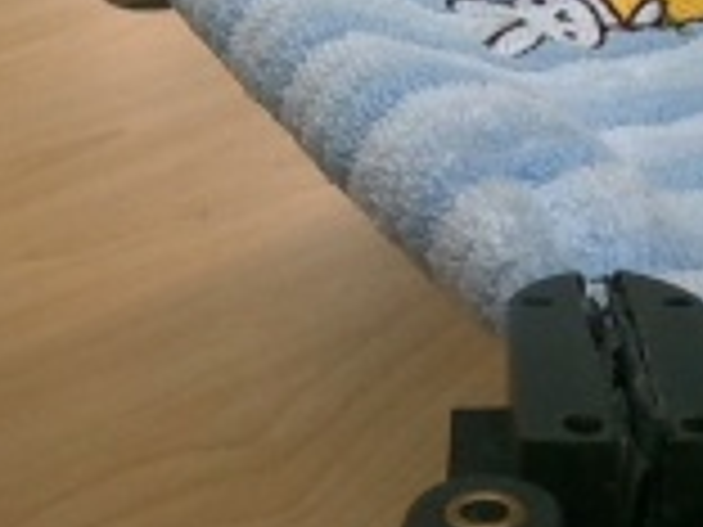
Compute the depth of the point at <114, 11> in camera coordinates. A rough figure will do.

46cm

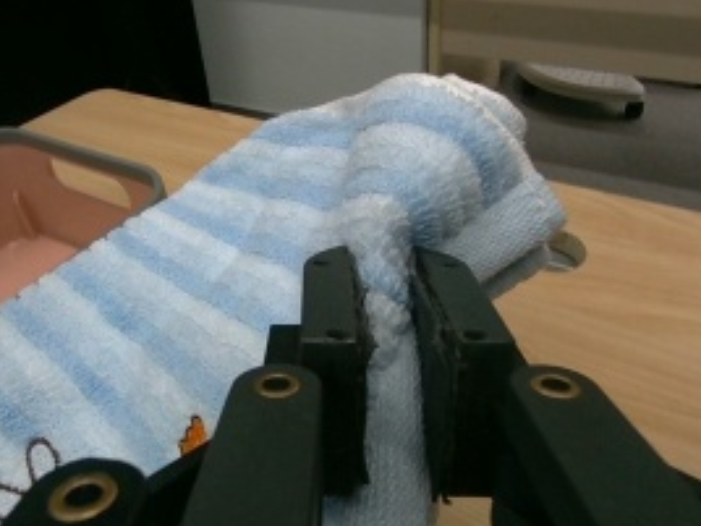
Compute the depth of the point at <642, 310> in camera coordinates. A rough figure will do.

34cm

